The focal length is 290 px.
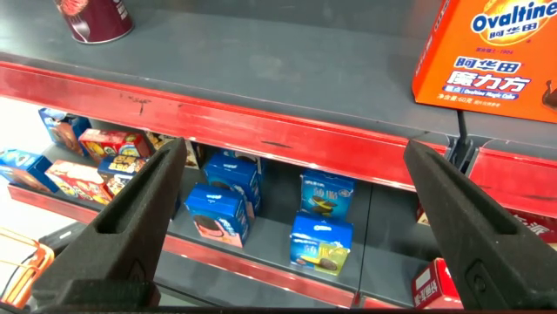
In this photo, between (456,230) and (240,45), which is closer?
(456,230)

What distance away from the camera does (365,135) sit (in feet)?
0.717

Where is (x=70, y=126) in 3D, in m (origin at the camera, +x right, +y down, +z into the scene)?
(-0.533, -0.080, 0.719)

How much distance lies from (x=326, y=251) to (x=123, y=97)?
38.6 cm

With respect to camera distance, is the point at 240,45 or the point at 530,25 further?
the point at 240,45

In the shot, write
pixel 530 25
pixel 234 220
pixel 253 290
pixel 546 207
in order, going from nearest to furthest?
pixel 530 25 < pixel 546 207 < pixel 234 220 < pixel 253 290

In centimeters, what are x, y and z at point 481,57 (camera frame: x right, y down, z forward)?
(13.8, -6.8, 18.9)

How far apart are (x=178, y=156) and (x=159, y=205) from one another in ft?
0.086

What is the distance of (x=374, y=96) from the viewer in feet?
0.783

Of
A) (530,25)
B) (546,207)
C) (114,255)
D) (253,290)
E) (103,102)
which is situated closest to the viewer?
(114,255)

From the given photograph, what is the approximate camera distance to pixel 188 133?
266mm

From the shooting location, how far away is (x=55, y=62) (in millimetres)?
301

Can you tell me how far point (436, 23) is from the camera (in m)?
0.200

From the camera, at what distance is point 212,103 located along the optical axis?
24.4 cm

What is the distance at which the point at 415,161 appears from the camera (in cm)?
11.4

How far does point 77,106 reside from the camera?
0.293 m

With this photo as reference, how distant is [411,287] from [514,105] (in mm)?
436

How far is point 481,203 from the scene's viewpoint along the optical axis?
0.085 metres

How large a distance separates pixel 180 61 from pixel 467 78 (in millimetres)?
253

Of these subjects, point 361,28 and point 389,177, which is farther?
point 361,28

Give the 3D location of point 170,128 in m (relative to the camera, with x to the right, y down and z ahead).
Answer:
(-0.103, -0.028, 0.270)

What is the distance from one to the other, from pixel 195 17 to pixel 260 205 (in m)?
0.427

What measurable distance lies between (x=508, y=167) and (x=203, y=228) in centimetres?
52.5
